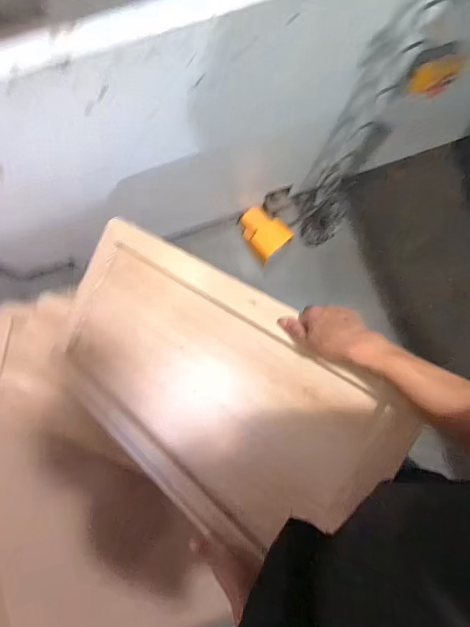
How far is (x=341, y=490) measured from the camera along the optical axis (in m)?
0.52

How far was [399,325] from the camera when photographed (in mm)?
1349

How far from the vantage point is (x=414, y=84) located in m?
0.90

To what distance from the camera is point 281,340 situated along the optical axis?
1.956 feet

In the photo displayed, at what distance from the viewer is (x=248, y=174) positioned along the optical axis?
1304 millimetres

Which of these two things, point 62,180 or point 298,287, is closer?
point 62,180

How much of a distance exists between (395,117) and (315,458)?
3.664ft

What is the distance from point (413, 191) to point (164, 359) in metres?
1.34

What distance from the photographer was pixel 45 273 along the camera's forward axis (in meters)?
1.27

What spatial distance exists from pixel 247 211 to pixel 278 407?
913 mm

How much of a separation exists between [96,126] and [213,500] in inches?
29.98

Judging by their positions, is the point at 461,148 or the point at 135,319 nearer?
the point at 135,319

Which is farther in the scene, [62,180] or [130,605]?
[130,605]

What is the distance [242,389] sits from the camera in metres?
0.63

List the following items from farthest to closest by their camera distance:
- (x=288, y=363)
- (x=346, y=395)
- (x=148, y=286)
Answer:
(x=148, y=286)
(x=288, y=363)
(x=346, y=395)

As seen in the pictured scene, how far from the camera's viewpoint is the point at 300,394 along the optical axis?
57.3 cm

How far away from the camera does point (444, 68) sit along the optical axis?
0.86 meters

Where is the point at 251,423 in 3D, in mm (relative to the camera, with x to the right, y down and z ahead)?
(28, 188, 621)

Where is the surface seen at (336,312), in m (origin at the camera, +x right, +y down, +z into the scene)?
(0.148, -0.002, 0.533)

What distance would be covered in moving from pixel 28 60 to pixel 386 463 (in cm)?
81.1

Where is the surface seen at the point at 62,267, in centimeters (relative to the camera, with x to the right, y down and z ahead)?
(-60.7, -16.1, 127.7)

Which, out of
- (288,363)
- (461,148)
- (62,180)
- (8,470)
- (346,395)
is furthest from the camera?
(461,148)

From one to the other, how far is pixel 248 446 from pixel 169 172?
976 millimetres
